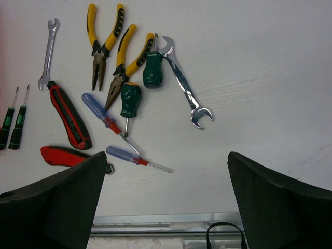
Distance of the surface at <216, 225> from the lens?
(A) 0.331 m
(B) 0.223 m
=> (A)
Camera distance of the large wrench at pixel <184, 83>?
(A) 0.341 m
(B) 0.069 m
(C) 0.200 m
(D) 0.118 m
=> (A)
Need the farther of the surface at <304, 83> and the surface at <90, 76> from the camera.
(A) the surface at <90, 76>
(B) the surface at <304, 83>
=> (A)
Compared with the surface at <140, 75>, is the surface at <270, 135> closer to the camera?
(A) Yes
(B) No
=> (A)
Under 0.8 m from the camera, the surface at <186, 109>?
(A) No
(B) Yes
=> (B)
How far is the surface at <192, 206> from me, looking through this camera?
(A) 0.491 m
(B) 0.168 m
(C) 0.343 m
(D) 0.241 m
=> (C)
